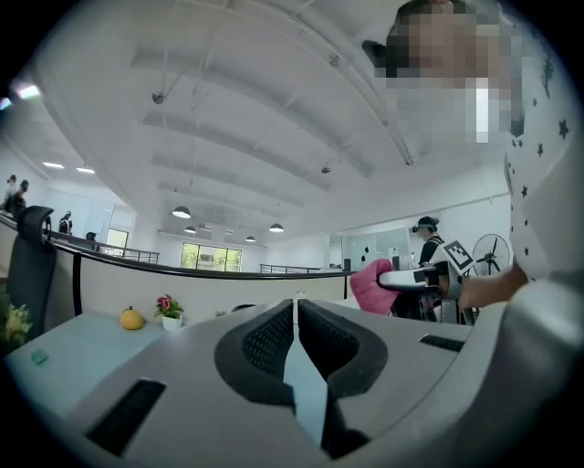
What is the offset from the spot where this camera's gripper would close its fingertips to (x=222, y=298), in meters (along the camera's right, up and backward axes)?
(-0.361, -0.277, -0.486)

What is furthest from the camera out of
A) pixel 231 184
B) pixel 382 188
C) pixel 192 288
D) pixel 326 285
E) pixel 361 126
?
pixel 231 184

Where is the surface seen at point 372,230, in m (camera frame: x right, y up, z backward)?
(3.068, 0.025, -4.923)

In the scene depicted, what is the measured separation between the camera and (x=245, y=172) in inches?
155.77

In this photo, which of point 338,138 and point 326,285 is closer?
point 326,285

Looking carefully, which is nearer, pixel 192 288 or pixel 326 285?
pixel 192 288

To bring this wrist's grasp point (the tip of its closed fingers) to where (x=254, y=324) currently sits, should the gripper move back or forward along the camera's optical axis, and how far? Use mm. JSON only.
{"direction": "back", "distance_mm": 40}

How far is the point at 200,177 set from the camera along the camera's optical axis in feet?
12.570

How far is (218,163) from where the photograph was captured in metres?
3.482

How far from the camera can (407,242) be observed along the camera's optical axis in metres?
3.940

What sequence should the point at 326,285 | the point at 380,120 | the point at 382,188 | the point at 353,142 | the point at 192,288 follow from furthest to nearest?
the point at 382,188 → the point at 353,142 → the point at 380,120 → the point at 326,285 → the point at 192,288

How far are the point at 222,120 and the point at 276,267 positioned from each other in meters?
5.672

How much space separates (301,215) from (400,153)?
13.598 feet

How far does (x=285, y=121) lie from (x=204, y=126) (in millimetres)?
1814

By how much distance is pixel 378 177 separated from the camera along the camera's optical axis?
3518 mm

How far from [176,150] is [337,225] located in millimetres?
5274

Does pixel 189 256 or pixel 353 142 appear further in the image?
pixel 189 256

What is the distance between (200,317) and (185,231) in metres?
6.438

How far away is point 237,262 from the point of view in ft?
19.149

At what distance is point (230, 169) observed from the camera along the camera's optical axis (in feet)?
12.461

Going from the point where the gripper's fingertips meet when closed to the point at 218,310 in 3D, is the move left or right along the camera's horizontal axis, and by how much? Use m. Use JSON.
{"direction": "left", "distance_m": 0.373}

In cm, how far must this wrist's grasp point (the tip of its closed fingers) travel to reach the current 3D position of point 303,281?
85.3

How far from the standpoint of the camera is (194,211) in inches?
214.58

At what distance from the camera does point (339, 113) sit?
6.640 ft

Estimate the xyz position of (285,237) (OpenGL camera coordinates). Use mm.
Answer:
(-396, -265, -6326)

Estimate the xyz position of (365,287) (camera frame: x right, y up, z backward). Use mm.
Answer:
(113, -89, -195)

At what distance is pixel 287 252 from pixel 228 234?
281.8cm
